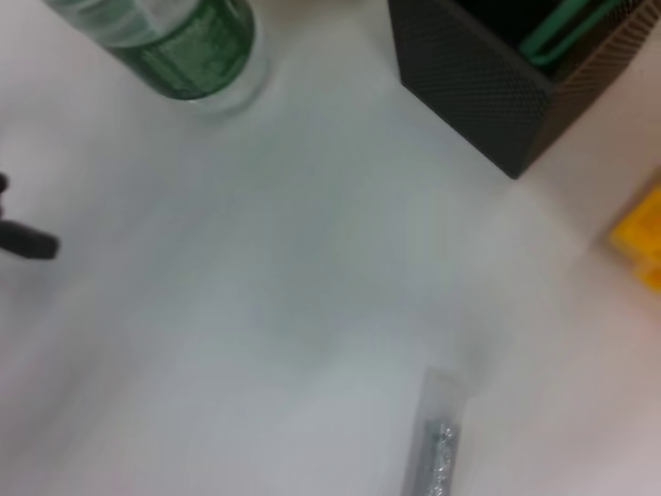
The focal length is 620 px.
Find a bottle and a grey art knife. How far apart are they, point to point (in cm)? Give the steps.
Bottle: pixel (185, 42), depth: about 23.6 cm
Grey art knife: pixel (440, 444), depth: about 25.7 cm
Difference in the image plane: about 18.6 cm
Depth difference = 25.7 - 23.6 = 2.1 cm
Straight-line distance = sqrt(difference in the image plane^2 + depth difference^2) = sqrt(18.6^2 + 2.1^2) = 18.7 cm
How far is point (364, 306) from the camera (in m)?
0.28
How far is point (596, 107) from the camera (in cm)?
27.4
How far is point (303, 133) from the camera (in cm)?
29.8
